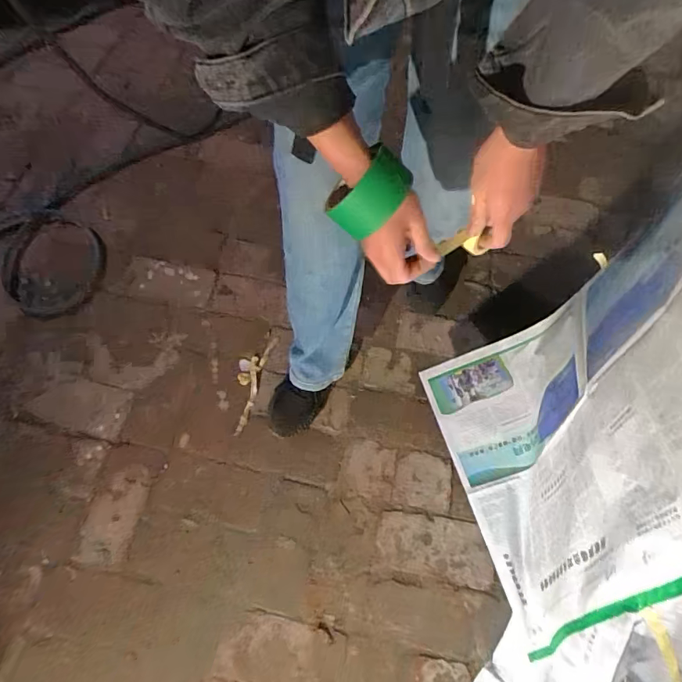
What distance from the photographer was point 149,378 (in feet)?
3.21

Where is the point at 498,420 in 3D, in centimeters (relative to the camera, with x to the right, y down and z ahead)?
(31.6, 15.9, 88.1)

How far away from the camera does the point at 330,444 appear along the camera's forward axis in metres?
0.94

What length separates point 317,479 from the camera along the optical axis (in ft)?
2.97

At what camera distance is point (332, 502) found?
2.900 feet

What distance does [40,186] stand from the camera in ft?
3.86

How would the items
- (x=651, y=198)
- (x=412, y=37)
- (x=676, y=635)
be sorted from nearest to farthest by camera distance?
(x=676, y=635) < (x=412, y=37) < (x=651, y=198)

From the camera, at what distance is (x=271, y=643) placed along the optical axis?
0.78m

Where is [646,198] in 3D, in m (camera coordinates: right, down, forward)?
(0.878, -0.410, 1.262)

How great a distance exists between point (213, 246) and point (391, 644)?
1.01 meters

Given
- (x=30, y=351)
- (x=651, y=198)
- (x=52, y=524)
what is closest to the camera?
(x=52, y=524)

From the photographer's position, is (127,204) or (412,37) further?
(127,204)

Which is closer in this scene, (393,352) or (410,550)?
(410,550)

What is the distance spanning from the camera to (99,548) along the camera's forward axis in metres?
0.80

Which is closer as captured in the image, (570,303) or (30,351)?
(570,303)

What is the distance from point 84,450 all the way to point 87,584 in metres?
0.24

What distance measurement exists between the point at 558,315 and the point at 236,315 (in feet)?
2.36

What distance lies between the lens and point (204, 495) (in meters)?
0.86

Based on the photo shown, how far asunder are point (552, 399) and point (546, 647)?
1.308 ft

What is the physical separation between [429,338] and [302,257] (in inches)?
18.85

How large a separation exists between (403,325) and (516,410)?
32.4 centimetres

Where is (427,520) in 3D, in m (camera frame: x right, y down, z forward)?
(0.173, 0.359, 0.878)

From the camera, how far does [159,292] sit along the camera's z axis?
1.05 meters
